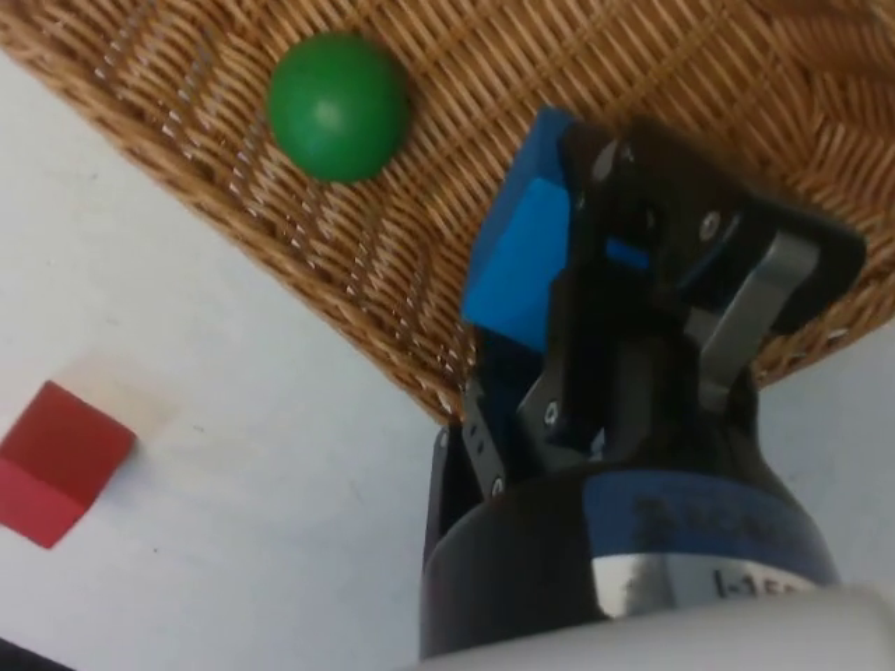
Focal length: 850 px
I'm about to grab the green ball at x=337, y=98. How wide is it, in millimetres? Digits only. 42
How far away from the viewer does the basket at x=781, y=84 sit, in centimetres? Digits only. 27.0
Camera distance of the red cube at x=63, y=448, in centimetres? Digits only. 40.0
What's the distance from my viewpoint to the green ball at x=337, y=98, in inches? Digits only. 9.8
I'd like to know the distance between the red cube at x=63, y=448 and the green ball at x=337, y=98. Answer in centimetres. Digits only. 24.2
